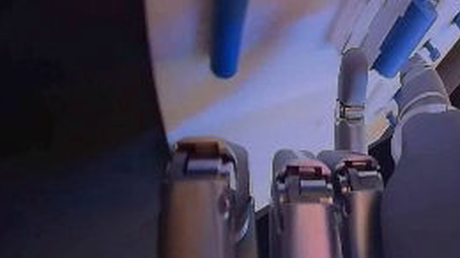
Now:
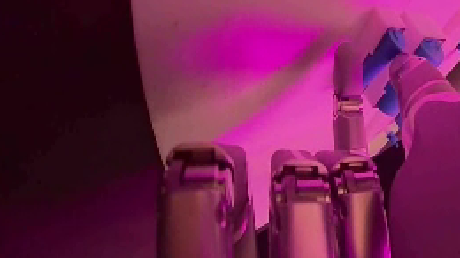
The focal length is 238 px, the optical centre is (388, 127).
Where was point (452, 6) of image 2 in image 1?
out of view
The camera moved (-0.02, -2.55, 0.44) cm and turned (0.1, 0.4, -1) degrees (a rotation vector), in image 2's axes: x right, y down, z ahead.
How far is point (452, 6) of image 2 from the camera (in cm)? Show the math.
Match in image 1: out of view, so can't triangulate
Depth by eye ≈ 18.6 cm
